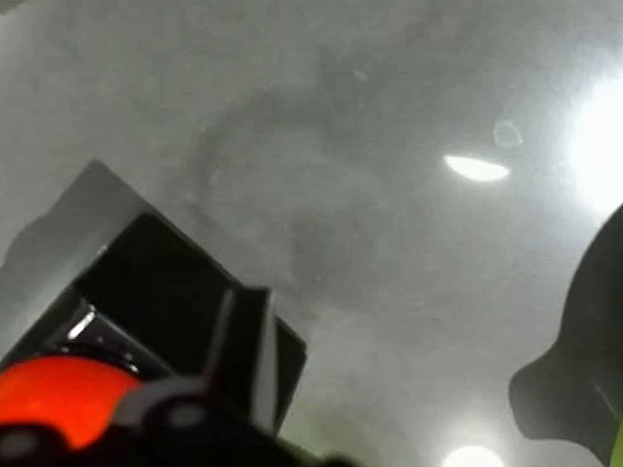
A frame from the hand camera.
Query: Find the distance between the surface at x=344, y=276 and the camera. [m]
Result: 0.402m
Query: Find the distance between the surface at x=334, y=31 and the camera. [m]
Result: 0.364m
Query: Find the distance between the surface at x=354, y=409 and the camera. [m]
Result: 0.426m
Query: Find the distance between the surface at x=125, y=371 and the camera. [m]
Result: 0.343m
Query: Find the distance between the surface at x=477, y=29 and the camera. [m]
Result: 0.352m
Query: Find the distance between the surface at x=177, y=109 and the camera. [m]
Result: 0.390m
